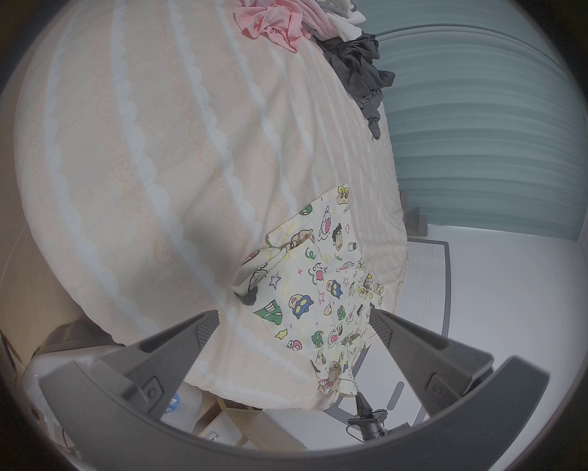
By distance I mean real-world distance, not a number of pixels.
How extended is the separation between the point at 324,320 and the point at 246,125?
35.5cm

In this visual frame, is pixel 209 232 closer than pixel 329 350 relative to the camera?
Yes

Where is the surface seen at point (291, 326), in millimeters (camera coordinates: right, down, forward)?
(-2, 147, 234)

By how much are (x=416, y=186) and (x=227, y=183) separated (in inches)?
68.34

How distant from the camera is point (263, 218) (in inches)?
7.55

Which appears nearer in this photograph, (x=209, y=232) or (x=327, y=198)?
(x=209, y=232)

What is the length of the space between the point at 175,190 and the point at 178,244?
49 millimetres

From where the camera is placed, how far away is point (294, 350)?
23.9 centimetres

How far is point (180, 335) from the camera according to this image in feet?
0.17

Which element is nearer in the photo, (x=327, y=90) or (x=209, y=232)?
(x=209, y=232)

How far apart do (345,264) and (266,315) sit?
22.8 cm

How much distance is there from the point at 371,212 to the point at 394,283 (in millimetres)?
368

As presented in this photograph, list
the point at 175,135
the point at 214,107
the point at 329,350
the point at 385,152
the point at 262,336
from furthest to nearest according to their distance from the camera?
1. the point at 385,152
2. the point at 329,350
3. the point at 262,336
4. the point at 214,107
5. the point at 175,135

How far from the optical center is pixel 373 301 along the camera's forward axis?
545mm

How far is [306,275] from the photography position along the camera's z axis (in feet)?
0.77

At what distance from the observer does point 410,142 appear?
3.313ft

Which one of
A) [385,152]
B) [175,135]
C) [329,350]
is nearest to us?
[175,135]

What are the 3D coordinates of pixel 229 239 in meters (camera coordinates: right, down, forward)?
(-0.068, 0.005, 0.164)

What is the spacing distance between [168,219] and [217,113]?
12.1cm

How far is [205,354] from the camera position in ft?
0.47

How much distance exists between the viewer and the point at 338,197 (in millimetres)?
326

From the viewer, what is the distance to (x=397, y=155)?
115.0 centimetres

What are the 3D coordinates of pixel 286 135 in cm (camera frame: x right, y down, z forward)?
(-1.0, -14.5, 20.6)
